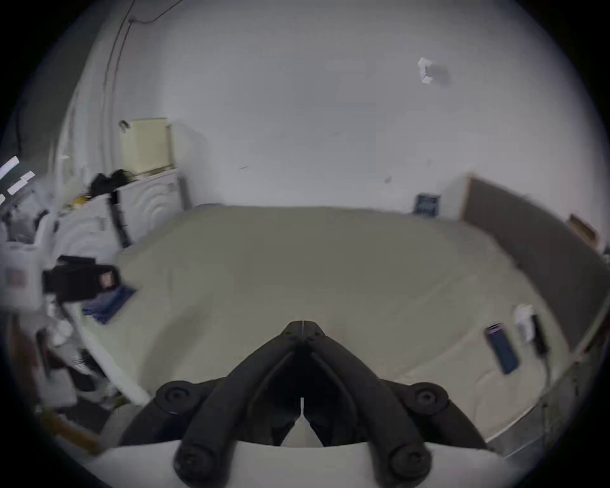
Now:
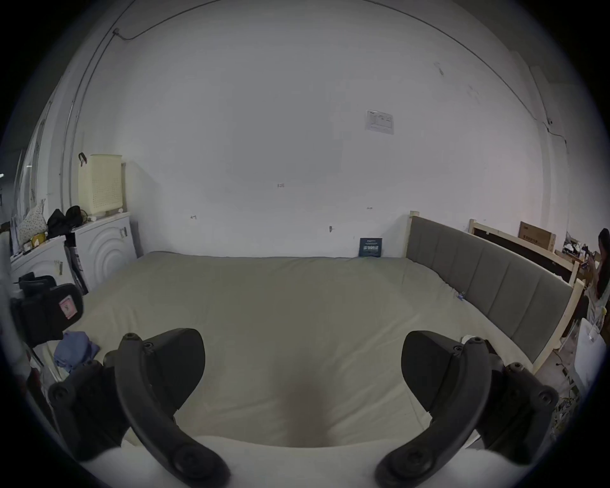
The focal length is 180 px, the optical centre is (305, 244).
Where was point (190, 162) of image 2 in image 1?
[238, 114]
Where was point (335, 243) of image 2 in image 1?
[391, 197]
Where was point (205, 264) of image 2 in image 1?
[256, 211]
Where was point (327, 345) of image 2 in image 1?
[385, 289]
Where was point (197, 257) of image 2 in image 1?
[247, 206]
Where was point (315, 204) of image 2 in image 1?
[371, 153]
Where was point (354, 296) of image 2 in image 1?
[411, 246]
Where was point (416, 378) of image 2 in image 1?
on the gripper
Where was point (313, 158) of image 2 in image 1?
[368, 107]
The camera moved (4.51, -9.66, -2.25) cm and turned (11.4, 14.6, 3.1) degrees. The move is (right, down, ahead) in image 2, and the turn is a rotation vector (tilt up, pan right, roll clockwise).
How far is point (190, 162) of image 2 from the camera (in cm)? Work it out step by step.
In image 1: (238, 114)
Lens distortion: too large to triangulate
Depth ≈ 100.0 cm
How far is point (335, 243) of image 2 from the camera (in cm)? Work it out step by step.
In image 1: (391, 197)
Lens distortion: too large to triangulate
Depth ≈ 124.2 cm
